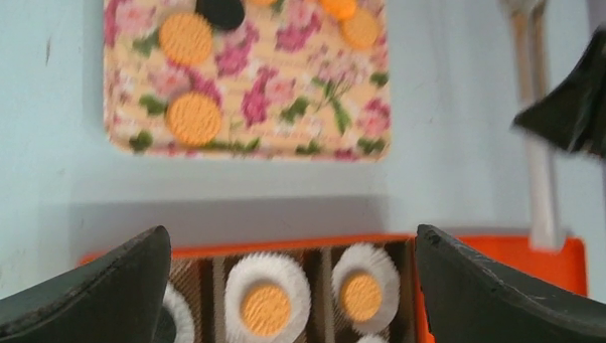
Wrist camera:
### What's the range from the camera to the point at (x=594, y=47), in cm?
Close to 32.6cm.

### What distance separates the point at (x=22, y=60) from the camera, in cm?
Roughly 34.5cm.

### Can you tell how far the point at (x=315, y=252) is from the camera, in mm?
That's 409mm.

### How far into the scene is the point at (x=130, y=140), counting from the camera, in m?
Close to 0.374m.

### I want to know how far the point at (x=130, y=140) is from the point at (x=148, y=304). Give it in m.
About 0.279m, straight-line.

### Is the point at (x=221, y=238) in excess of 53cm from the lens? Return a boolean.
False

